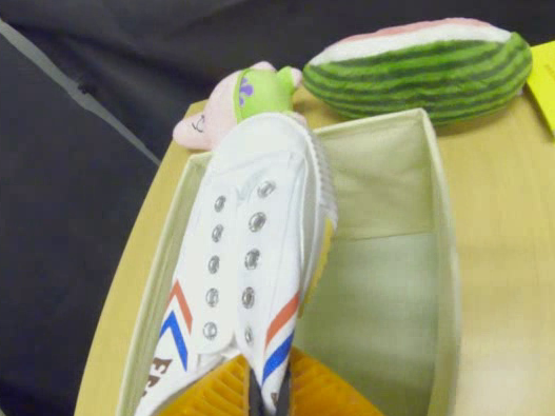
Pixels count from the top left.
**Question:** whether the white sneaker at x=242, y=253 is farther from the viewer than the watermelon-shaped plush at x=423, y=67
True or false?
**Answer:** false

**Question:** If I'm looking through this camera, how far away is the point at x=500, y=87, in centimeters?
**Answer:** 30.2 cm

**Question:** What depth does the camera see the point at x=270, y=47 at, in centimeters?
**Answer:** 61.4 cm

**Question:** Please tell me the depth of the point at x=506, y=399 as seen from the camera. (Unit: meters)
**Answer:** 0.195 m

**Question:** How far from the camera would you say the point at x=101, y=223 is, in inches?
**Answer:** 33.7 in

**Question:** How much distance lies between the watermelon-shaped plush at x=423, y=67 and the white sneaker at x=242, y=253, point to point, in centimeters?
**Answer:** 30.6 cm

